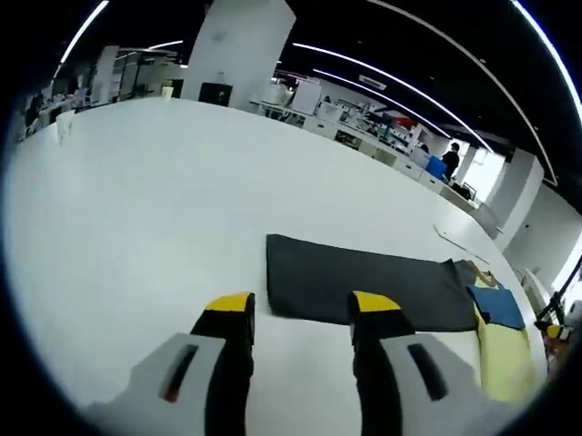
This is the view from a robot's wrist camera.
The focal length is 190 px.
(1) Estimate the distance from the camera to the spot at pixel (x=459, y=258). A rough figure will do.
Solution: 32 cm
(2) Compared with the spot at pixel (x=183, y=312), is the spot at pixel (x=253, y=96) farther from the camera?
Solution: yes
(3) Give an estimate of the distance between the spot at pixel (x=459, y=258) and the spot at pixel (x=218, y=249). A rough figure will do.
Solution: 48 cm
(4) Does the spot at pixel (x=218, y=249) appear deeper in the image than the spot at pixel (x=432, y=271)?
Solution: no
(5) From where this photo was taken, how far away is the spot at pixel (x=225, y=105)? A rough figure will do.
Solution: 183 cm
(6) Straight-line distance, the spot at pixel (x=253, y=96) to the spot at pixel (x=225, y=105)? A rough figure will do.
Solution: 38 cm
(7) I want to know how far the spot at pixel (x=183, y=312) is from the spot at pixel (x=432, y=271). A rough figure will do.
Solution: 33 cm
